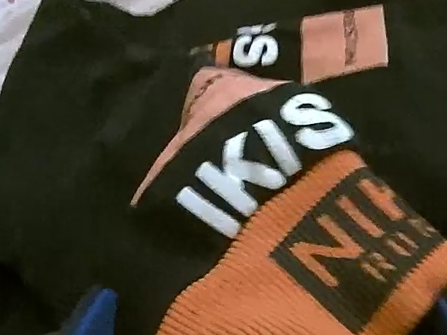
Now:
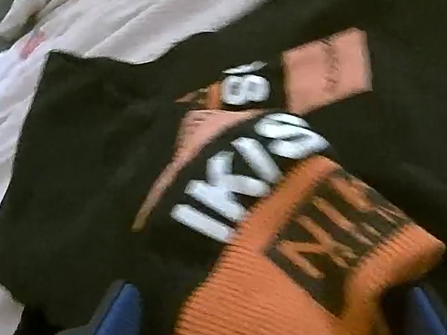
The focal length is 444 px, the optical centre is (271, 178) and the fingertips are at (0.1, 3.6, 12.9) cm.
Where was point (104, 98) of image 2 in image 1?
[102, 42]
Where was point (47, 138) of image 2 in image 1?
[34, 81]
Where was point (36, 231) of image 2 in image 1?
[13, 181]
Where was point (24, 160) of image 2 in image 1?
[7, 102]
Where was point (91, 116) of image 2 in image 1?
[85, 60]
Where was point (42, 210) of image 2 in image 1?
[22, 158]
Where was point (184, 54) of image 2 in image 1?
[188, 10]
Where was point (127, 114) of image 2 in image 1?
[125, 59]
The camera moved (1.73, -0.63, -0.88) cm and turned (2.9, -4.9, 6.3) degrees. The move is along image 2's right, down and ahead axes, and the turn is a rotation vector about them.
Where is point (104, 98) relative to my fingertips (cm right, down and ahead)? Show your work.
In image 1: (102, 42)
Lens distortion: too large to triangulate
Depth by eye ≈ 25.3 cm
Right of the camera ≈ -10.2 cm
Down from the camera ≈ -4.9 cm
Offset = (right, down, depth) - fingertips = (-10.2, -4.9, 25.3) - (0.1, 3.6, 12.9) = (-10.3, -8.5, 12.4) cm
Would the fingertips close on that exact spot? no
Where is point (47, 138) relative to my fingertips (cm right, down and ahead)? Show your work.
In image 1: (34, 81)
Lens distortion: too large to triangulate
Depth by eye ≈ 24.0 cm
Right of the camera ≈ -13.4 cm
Down from the camera ≈ -2.4 cm
Offset = (right, down, depth) - fingertips = (-13.4, -2.4, 24.0) - (0.1, 3.6, 12.9) = (-13.5, -6.0, 11.1) cm
Would the fingertips close on that exact spot? no
